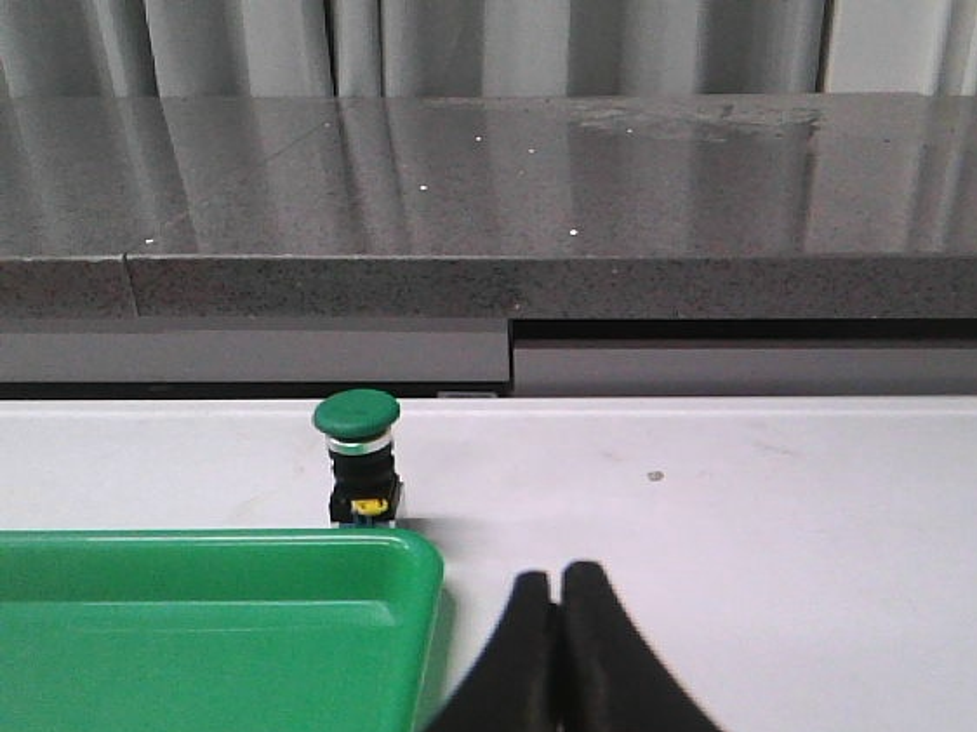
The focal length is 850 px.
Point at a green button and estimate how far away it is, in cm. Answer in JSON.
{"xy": [360, 412], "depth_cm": 38.3}
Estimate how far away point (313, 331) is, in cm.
54.5
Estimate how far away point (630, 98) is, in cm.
101.8
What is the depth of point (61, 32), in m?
1.073
